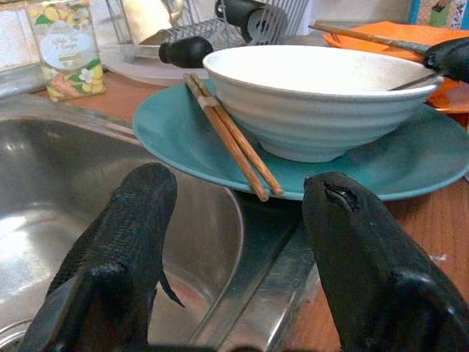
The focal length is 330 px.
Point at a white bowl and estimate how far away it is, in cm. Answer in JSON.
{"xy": [314, 104], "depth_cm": 17.9}
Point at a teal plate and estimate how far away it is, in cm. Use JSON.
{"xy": [420, 157], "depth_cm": 21.9}
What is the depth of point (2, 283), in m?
0.375
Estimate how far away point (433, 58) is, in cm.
21.8
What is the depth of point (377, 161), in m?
0.237
